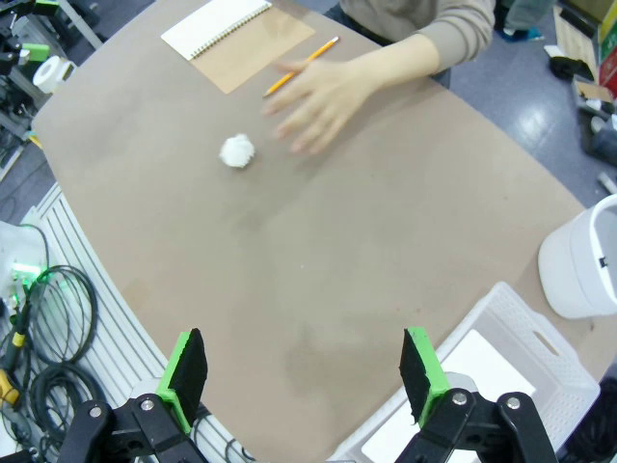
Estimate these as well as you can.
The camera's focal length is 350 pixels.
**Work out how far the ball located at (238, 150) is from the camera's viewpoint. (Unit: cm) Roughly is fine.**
50 cm.

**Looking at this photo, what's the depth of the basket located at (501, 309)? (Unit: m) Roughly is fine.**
0.38 m.

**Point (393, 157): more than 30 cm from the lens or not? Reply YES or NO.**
YES.

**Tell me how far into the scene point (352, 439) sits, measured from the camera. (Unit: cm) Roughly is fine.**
36 cm.

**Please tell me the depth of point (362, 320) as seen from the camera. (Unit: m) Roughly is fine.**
0.43 m.

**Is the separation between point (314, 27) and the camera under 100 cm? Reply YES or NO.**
YES.

